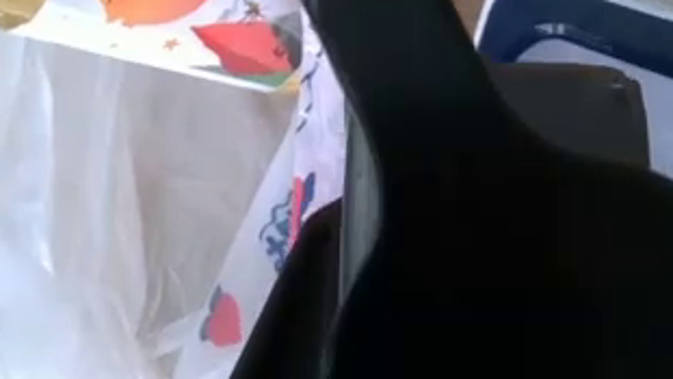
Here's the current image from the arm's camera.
Question: Distance from camera to the surface at (70, 217): does it exceed 15 cm?
a: Yes b: No
Answer: a

Question: Work out how far the surface at (18, 258) is from the camera's viewpoint.
a: 33.9 cm b: 20.8 cm c: 12.7 cm
Answer: a

Question: What's the depth to the surface at (154, 293)?
a: 56.0 cm b: 84.4 cm c: 127.3 cm d: 37.1 cm
Answer: d

Question: Looking at this photo, what's the depth of the surface at (172, 189)?
a: 14.2 cm b: 23.1 cm c: 37.6 cm
Answer: c

Question: The surface at (232, 72) is how far from the camera?
a: 27.4 cm b: 14.9 cm c: 50.4 cm d: 8.1 cm
Answer: a

